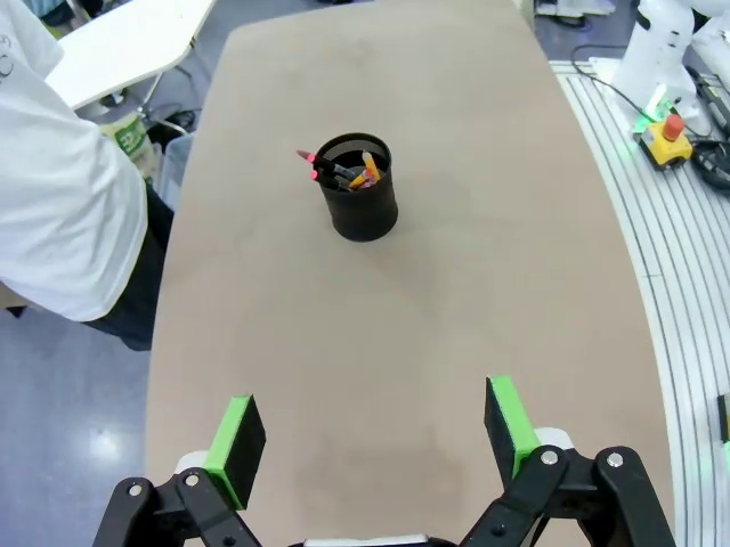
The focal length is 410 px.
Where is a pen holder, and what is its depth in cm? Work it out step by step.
Pixel: (363, 213)
Endpoints: (350, 133), (365, 240)
Size in the image = √((365 - 350)² + (240 - 133)²) = 108 px
True size ≈ 12.5 cm
Distance = focal length · true size / size in the image = 410 · 12.5 / 108 = 47.5 cm
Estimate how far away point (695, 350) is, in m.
0.492
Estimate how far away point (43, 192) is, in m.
0.421
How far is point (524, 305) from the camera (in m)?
0.434
